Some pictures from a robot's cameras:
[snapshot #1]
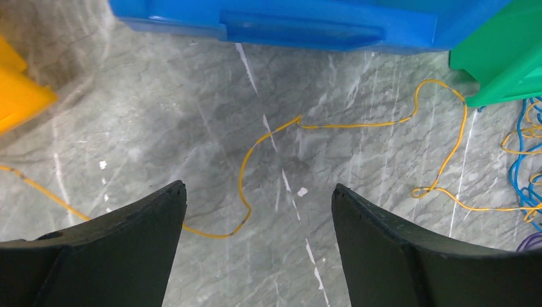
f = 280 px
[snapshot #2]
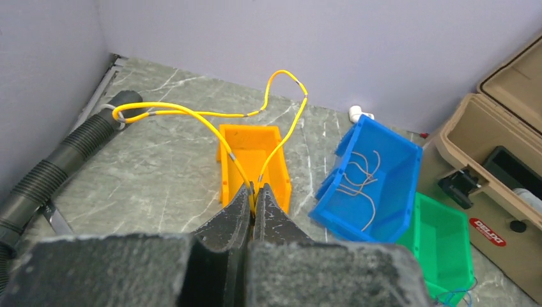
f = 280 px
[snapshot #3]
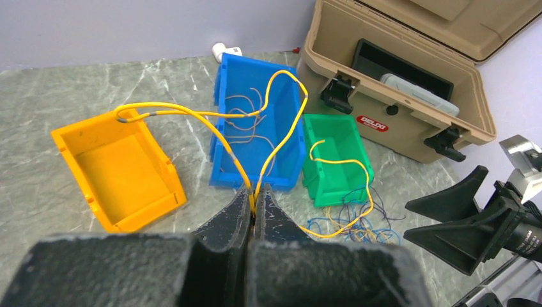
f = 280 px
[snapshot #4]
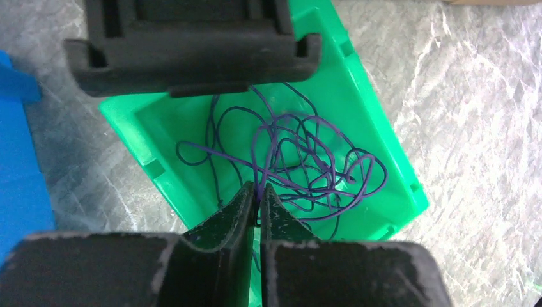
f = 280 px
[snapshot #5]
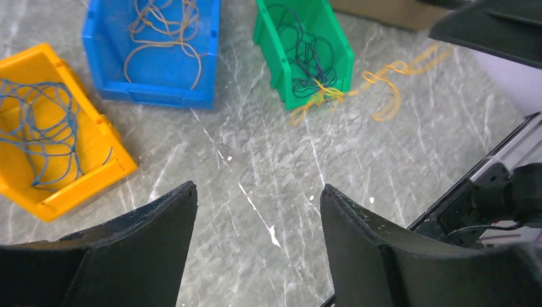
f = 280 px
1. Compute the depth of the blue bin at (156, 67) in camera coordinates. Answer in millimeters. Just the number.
432
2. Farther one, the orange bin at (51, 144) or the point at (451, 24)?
orange bin at (51, 144)
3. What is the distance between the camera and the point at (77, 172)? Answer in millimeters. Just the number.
368
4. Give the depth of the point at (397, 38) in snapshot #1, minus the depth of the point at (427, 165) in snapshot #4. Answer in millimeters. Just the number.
-134
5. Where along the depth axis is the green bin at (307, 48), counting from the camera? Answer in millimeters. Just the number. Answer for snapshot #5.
504
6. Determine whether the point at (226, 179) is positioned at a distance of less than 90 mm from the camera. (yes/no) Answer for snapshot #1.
no
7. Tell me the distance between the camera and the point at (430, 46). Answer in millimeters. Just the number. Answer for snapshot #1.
131
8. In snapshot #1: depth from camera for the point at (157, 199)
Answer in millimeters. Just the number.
112
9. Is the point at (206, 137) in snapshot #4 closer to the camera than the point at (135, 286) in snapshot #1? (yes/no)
no
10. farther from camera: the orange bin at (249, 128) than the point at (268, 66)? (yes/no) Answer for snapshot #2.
no
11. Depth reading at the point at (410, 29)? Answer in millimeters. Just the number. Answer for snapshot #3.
658
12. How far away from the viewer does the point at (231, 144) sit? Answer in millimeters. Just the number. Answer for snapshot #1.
177
